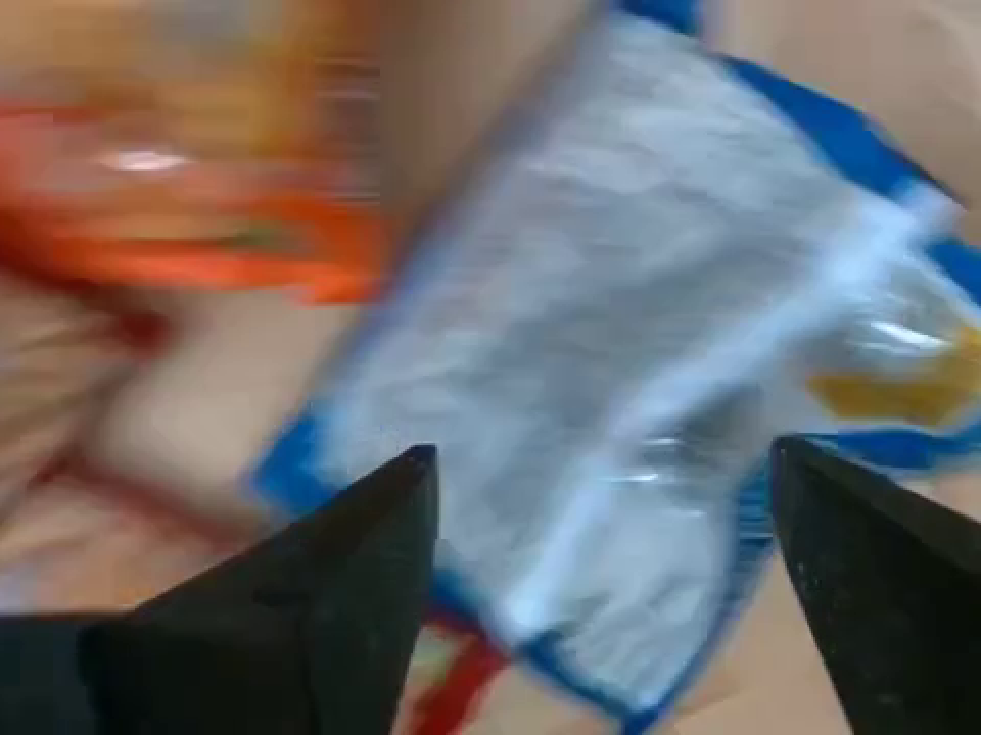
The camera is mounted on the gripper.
distance camera the blue-and-white noodle packet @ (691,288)
Roughly is fine. Answer: 15 cm.
How should I move, left or right, to get my gripper in line with the blue-and-white noodle packet? Answer: Right.
The blue-and-white noodle packet relative to the end effector axis, up/down, as seen from the wrist camera? Roughly is fine. Answer: Up: 2 cm.
